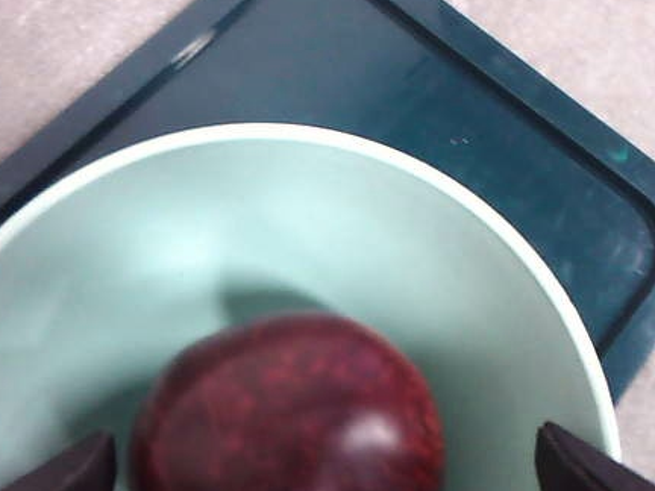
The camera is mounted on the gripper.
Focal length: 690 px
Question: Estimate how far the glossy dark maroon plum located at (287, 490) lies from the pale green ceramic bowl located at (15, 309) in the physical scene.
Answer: Roughly 6.1 centimetres.

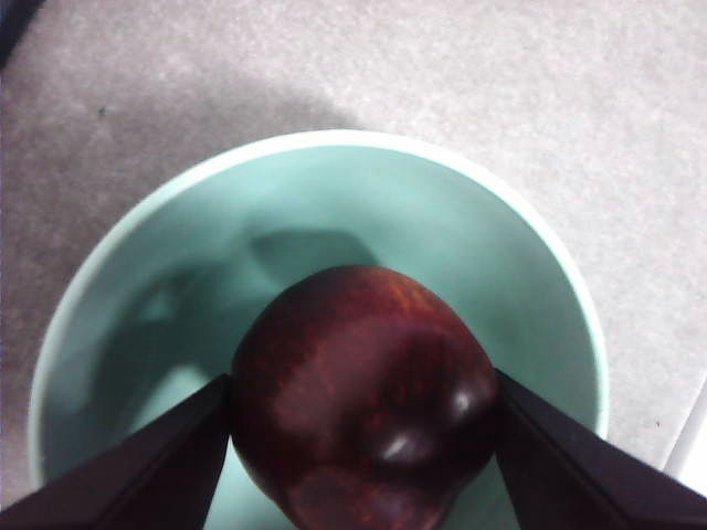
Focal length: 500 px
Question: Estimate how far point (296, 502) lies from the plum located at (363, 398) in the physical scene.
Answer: Roughly 2.6 centimetres.

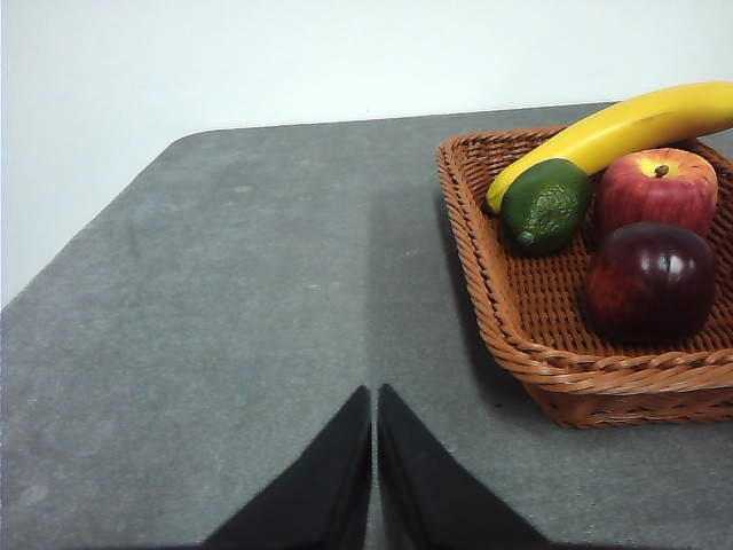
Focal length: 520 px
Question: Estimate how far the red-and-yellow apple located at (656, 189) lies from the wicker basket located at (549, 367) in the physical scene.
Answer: Roughly 16.0 centimetres.

